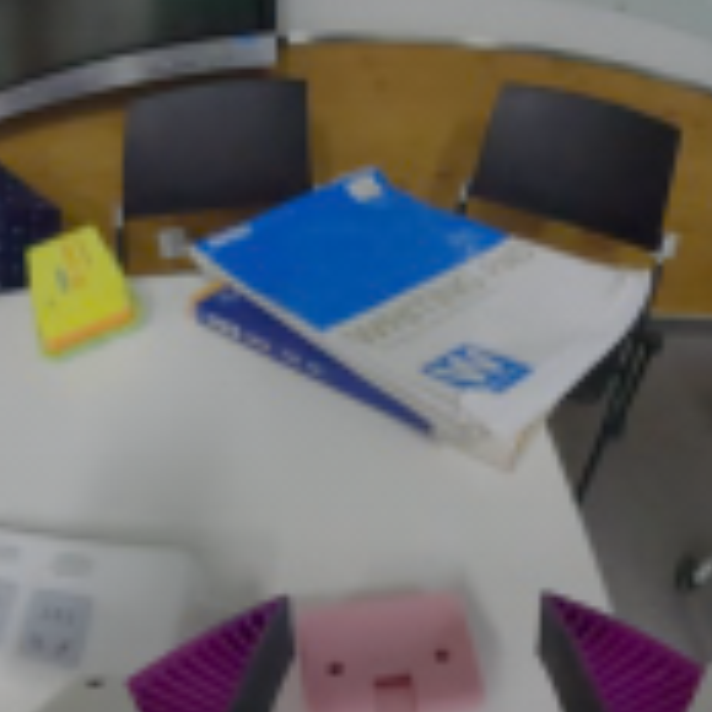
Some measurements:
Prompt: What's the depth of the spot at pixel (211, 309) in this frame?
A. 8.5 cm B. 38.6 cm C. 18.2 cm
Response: B. 38.6 cm

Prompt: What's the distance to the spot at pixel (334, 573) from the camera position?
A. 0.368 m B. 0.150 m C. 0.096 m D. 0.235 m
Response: D. 0.235 m

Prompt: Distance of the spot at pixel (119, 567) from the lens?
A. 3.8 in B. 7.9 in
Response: B. 7.9 in

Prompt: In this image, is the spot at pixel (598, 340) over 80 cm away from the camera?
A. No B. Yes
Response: A. No

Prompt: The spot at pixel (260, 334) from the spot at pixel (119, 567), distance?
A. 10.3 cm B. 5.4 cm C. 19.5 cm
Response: C. 19.5 cm

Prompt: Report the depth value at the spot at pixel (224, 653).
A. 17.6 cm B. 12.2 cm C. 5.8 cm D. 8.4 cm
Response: B. 12.2 cm

